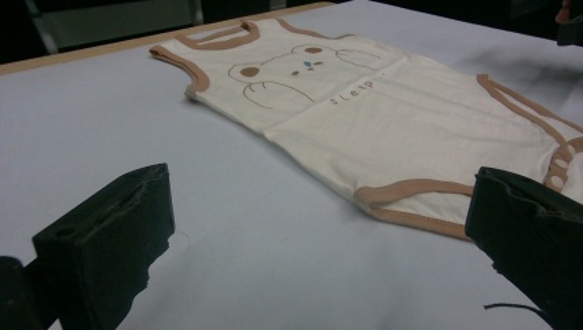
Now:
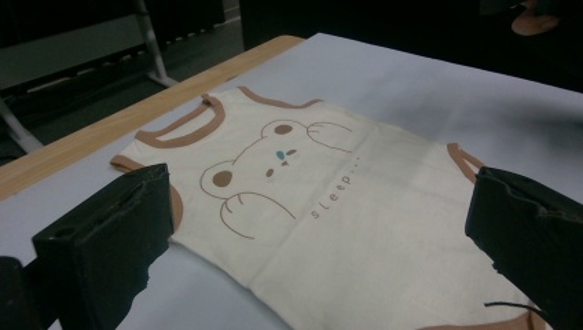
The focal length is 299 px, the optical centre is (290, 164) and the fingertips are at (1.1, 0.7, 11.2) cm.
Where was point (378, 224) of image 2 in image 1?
[396, 114]
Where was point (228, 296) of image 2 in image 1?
[240, 139]
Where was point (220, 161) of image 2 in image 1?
[250, 62]
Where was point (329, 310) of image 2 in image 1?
[336, 156]
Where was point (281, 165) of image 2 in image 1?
[307, 70]
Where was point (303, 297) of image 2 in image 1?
[312, 145]
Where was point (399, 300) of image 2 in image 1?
[408, 160]
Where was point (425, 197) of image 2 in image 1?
[448, 103]
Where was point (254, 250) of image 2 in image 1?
[270, 114]
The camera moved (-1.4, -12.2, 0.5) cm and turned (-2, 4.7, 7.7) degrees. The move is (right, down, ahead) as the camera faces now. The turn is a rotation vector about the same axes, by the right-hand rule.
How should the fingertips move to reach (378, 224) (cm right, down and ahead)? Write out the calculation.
In image 1: (396, 114)
Lens distortion: small
With the camera's turn undone = (396, 114) rotated by (2, -4.7, -7.7) degrees = (362, 93)
Shift in y = 93 - 224 = -131 px
Pixels from centre = 93 - 164 = -71 px
Depth = (focal length * move down - pixels from centre * move ahead) / shift = (299 * (-12.2) - (-71) * 0.5) / (-131) = (-3647.8 - (-35.5)) / (-131) = -3612.3 / (-131) = 27.6 cm
Right of the camera = (x - centre x) * depth / focal length = (378 - 290) * 27.6 / 299 = 8.1 cm
Down from the camera = (y - centre y) * depth / focal length = (224 - 164) * 27.6 / 299 = 5.5 cm
Offset = (right, down, depth) - fingertips = (8.1, 5.5, 27.6) - (1.1, 0.7, 11.2) = (7.0, 4.8, 16.4) cm
Would closing now pinch that exact spot? no
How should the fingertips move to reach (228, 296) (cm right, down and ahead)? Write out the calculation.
In image 1: (240, 139)
Lens distortion: small
With the camera's turn undone = (240, 139) rotated by (2, -4.7, -7.7) degrees = (211, 137)
Shift in y = 137 - 296 = -159 px
Pixels from centre = 137 - 164 = -27 px
Depth = (focal length * move down - pixels from centre * move ahead) / shift = (299 * (-12.2) - (-27) * 0.5) / (-159) = (-3647.8 - (-13.5)) / (-159) = -3634.3 / (-159) = 22.9 cm
Right of the camera = (x - centre x) * depth / focal length = (228 - 290) * 22.9 / 299 = -4.7 cm
Down from the camera = (y - centre y) * depth / focal length = (296 - 164) * 22.9 / 299 = 10.1 cm
Offset = (right, down, depth) - fingertips = (-4.7, 10.1, 22.9) - (1.1, 0.7, 11.2) = (-5.8, 9.4, 11.7) cm
Would closing now pinch that exact spot? no
